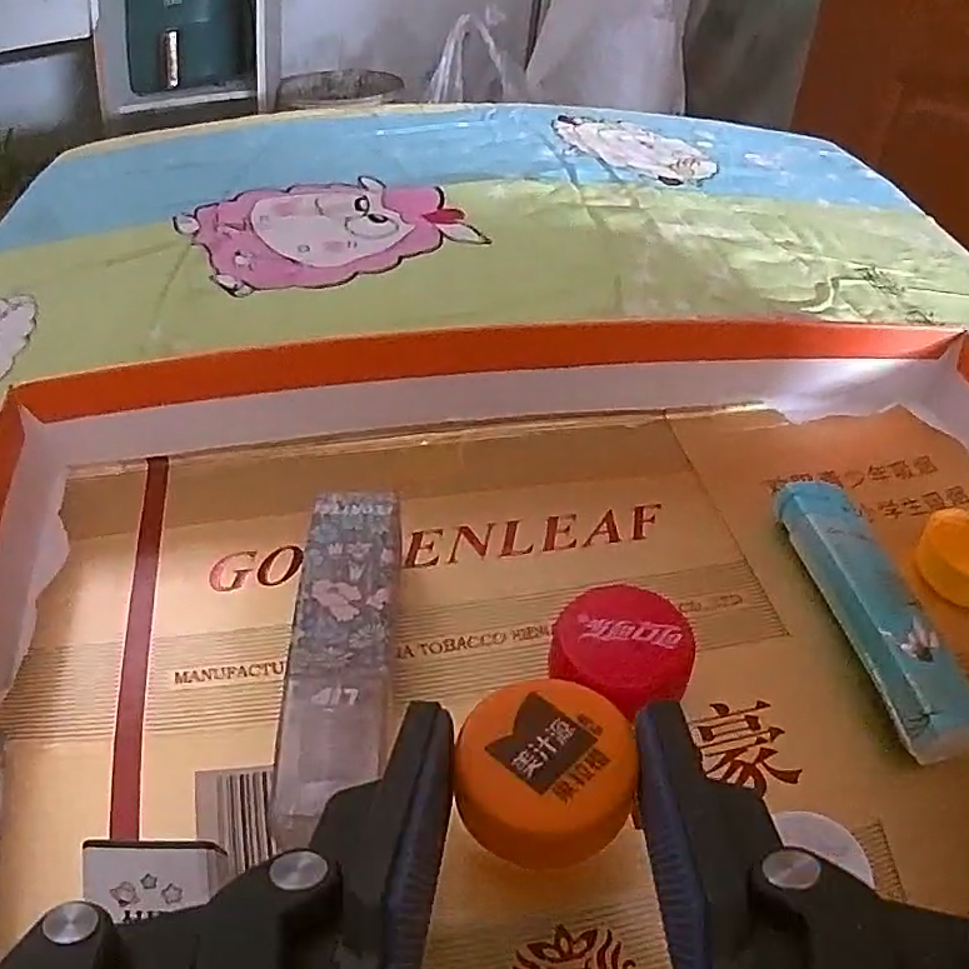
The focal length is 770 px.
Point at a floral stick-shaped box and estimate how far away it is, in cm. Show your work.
Position in the image: (340, 640)
Edges: (285, 665), (390, 675)
Apparent size = √((390 − 285)² + (675 − 665)²) = 105 px
Actual size ≈ 1.9 cm
Distance = focal length × actual size ÷ apparent size = 770 × 1.9 ÷ 105 = 13.9 cm
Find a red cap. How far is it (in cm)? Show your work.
Position in the image: (622, 649)
Edges: (561, 612), (689, 681)
Apparent size = √((689 − 561)² + (681 − 612)²) = 145 px
Actual size ≈ 3.0 cm
Distance = focal length × actual size ÷ apparent size = 770 × 3.0 ÷ 145 = 15.9 cm
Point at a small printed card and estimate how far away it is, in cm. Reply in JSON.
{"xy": [144, 884], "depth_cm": 10.2}
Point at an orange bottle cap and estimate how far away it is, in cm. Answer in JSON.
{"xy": [547, 772], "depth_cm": 11.4}
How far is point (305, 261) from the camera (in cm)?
27.8
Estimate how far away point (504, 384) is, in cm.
20.8
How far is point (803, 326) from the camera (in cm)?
22.0
